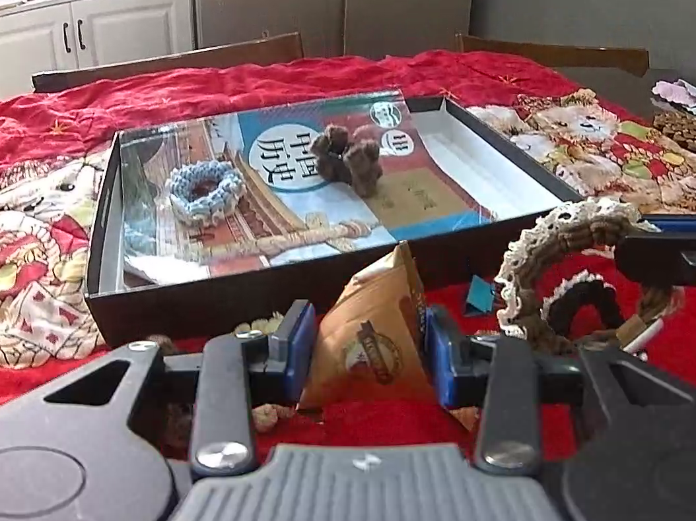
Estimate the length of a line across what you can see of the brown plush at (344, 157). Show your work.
Actual span ≈ 5.7 cm
Edge pixels: (313, 142), (381, 175)
Span in the image = √((381 − 313)² + (175 − 142)²) = 76 px
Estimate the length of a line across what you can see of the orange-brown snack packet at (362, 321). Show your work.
Actual span ≈ 3.7 cm
Edge pixels: (360, 271), (367, 399)
Span in the image = √((367 − 360)² + (399 − 271)²) = 128 px
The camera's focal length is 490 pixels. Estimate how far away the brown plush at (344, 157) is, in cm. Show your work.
Depth = focal length × actual span ÷ span in the image = 490 × 5.7 ÷ 76 = 36.8 cm
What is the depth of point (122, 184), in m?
0.354
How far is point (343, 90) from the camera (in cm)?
60.5
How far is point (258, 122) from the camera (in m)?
0.413
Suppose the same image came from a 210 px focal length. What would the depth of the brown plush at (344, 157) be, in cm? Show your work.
Depth = focal length × actual span ÷ span in the image = 210 × 5.7 ÷ 76 = 15.8 cm
